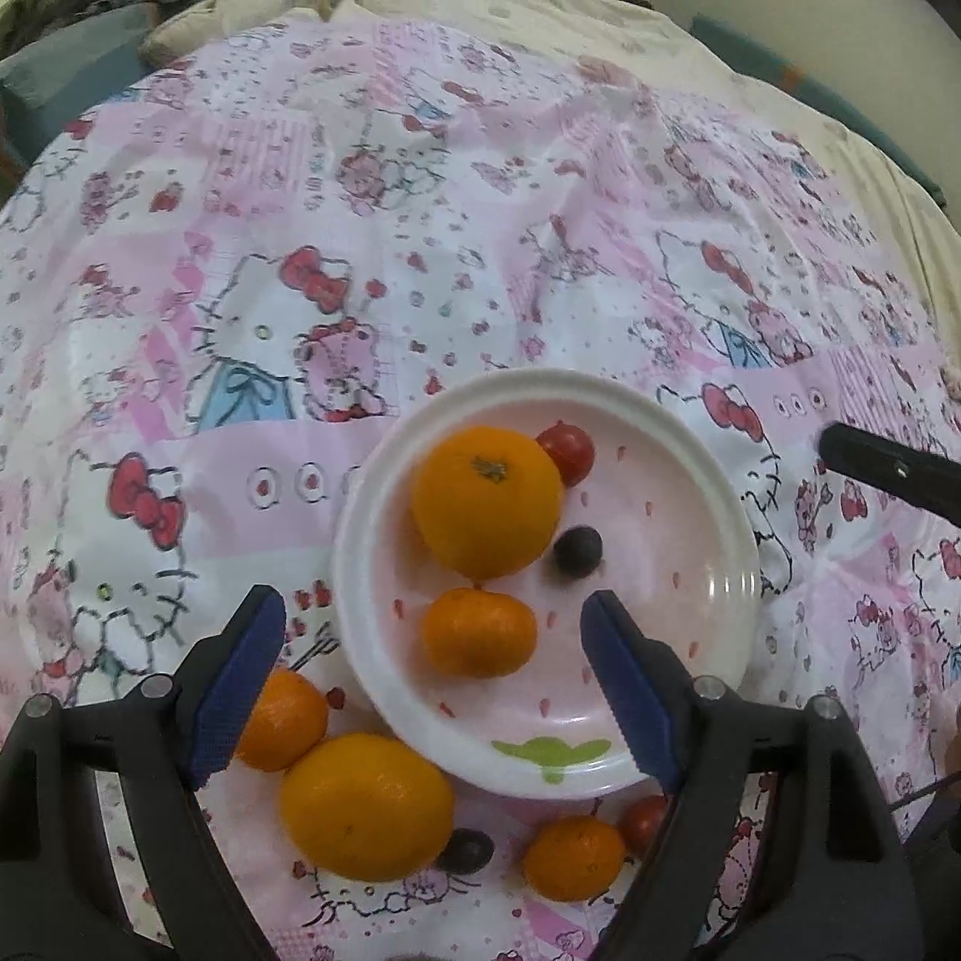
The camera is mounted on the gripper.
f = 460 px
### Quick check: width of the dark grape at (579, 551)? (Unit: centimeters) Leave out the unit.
2.5

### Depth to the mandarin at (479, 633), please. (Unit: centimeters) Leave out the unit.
15.8

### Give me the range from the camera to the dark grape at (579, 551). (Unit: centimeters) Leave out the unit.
19.7

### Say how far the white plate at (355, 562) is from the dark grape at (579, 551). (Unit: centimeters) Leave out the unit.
9.9

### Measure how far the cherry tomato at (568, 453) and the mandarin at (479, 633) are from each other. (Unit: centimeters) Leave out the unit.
9.4

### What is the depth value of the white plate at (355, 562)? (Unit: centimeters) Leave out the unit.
18.2

